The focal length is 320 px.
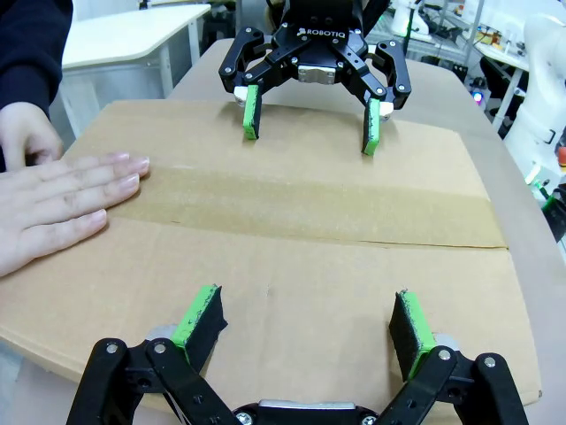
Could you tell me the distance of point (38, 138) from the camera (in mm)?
194

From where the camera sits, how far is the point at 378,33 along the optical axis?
127.3 centimetres

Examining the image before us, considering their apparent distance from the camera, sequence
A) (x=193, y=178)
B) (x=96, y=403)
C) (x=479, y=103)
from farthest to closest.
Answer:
(x=479, y=103) → (x=193, y=178) → (x=96, y=403)

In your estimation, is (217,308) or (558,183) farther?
(558,183)

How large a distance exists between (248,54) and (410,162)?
0.163 metres

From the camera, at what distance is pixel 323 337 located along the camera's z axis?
13.1 centimetres

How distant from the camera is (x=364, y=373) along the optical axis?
0.393ft

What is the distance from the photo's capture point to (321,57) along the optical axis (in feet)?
0.803

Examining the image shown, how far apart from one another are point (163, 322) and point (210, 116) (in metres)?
0.188

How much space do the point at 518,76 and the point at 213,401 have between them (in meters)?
1.862

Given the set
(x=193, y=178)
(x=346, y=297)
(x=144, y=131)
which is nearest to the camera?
(x=346, y=297)

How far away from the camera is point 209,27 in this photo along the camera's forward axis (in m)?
2.291

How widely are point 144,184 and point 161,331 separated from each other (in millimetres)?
129

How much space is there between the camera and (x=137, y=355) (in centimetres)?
9.0

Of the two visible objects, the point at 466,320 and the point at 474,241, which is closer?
the point at 466,320

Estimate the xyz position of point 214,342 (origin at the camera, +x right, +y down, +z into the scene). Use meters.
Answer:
(-0.029, 0.052, 0.125)

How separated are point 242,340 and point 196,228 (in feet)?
0.251

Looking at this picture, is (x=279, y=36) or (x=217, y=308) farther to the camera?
(x=279, y=36)

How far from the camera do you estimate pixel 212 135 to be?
0.804 feet

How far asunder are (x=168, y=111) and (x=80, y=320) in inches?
8.11

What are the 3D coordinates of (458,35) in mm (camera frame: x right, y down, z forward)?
(977, -1017, 1411)

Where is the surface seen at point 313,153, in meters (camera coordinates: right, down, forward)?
(0.021, -0.046, 0.231)

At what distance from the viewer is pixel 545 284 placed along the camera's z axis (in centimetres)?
27.6
